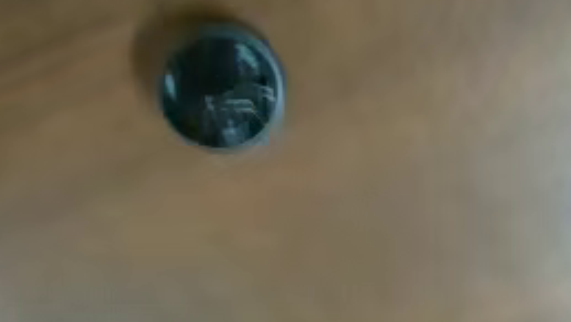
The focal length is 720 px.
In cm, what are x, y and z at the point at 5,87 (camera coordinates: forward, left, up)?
(31.8, 12.7, 3.4)

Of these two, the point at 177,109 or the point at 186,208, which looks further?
the point at 186,208

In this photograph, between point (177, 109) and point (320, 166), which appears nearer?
point (177, 109)

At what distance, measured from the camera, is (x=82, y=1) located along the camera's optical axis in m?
0.30

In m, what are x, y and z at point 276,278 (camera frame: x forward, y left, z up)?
(0.338, 0.004, -0.055)

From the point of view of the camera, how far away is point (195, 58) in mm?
284

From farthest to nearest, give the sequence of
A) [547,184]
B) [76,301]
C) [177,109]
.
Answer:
[76,301] → [547,184] → [177,109]

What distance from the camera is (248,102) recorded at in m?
0.29

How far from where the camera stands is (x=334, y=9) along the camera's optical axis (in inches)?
11.62

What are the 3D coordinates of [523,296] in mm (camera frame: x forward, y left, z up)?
(330, -107, -61)

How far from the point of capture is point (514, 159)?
1.015 ft

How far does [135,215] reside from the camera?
333 millimetres

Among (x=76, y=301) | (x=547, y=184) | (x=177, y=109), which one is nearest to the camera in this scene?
(x=177, y=109)

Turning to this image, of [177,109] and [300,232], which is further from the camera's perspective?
[300,232]

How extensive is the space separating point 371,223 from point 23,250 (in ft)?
0.55

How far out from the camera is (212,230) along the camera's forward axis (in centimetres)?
33.2

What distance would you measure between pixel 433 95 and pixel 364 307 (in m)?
0.10

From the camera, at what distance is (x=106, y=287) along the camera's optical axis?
1.138ft

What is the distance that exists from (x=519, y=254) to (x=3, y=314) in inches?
9.82

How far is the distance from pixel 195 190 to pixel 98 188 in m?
0.05

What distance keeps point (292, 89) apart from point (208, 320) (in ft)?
0.40

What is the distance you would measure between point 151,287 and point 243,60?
128mm

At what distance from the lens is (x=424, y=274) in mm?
330
